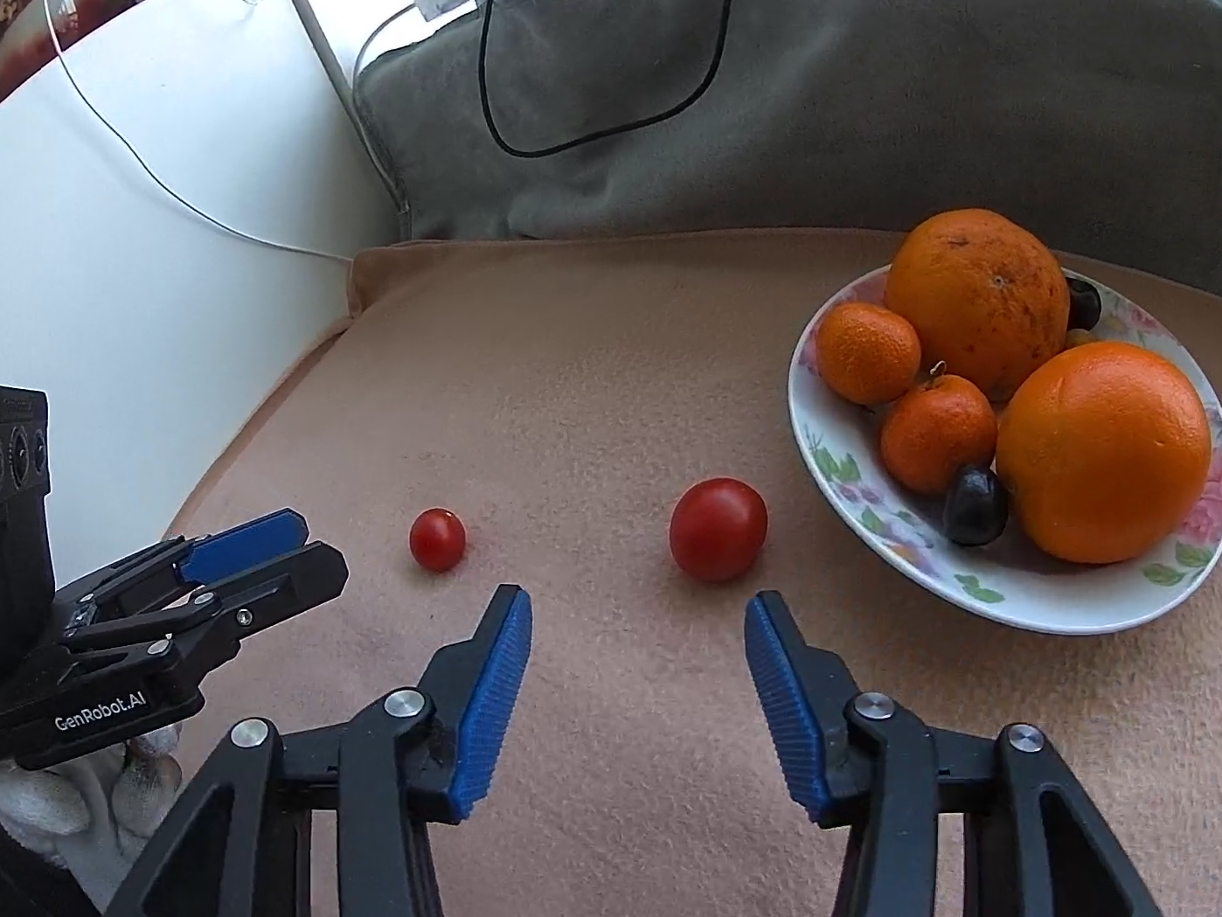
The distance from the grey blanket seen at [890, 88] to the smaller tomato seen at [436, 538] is 28.2 cm.
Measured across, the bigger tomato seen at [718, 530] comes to 3.1 cm.
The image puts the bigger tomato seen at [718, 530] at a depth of 16.2 cm.
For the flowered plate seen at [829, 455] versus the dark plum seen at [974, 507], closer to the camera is the dark plum.
